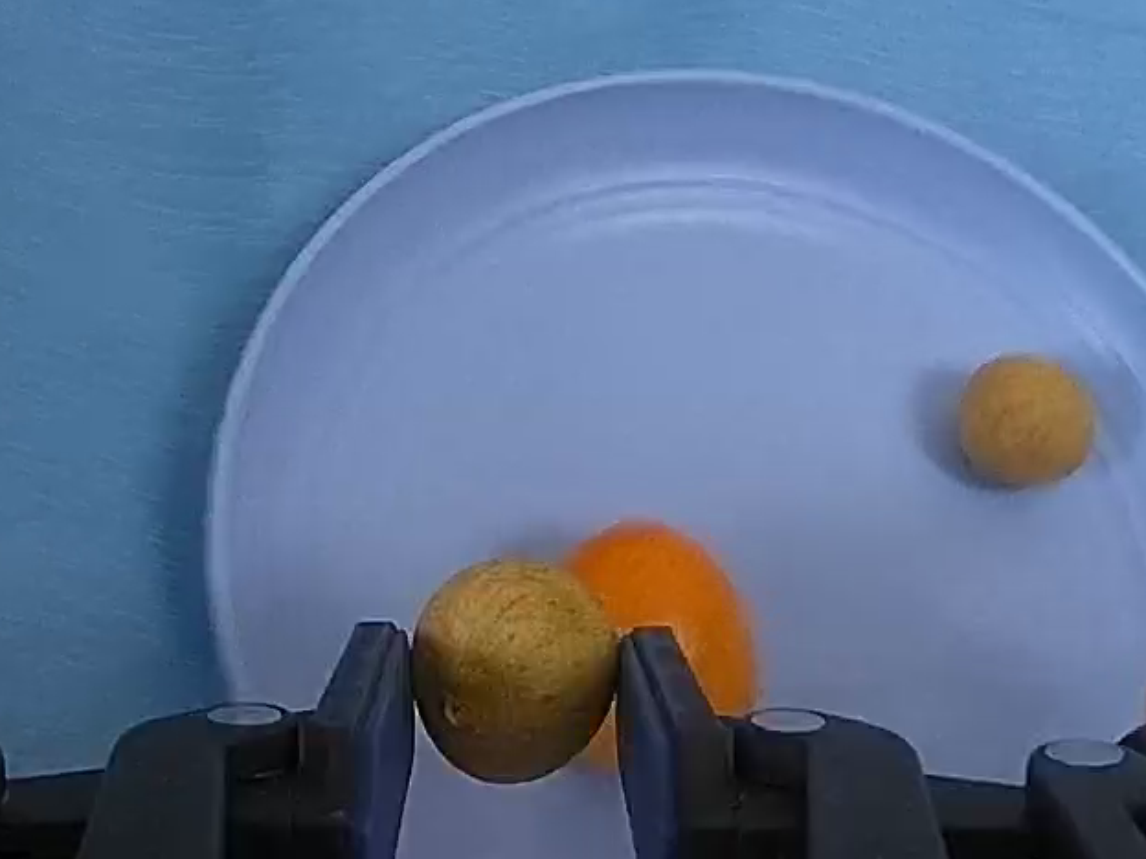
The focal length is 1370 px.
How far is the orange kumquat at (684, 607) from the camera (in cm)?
21.7
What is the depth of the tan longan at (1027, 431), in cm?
25.6
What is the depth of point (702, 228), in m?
0.267
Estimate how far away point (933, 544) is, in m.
0.242
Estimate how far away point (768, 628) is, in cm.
23.0
